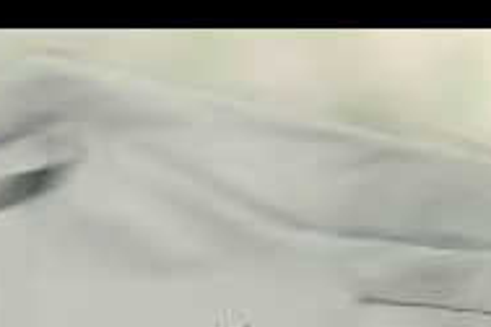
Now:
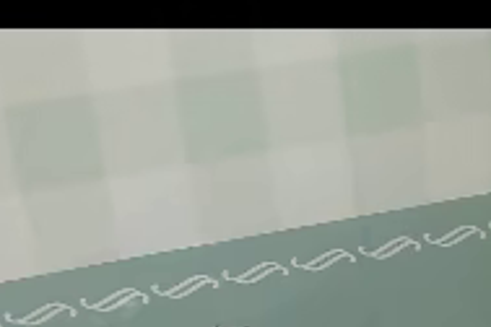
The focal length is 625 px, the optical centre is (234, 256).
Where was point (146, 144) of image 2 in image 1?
out of view
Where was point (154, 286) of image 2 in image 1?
out of view
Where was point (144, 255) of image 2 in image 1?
out of view
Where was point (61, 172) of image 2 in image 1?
out of view
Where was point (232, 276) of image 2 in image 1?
out of view
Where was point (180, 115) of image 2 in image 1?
out of view
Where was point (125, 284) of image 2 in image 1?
out of view
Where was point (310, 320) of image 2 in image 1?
out of view
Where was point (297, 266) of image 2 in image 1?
out of view
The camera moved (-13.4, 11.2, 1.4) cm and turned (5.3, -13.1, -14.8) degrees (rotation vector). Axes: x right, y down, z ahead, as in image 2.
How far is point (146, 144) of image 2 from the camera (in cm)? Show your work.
Match in image 1: out of view, so can't triangulate
Depth by eye ≈ 29.5 cm
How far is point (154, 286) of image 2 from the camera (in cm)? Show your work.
Match in image 1: out of view, so can't triangulate
Depth by eye ≈ 30.4 cm
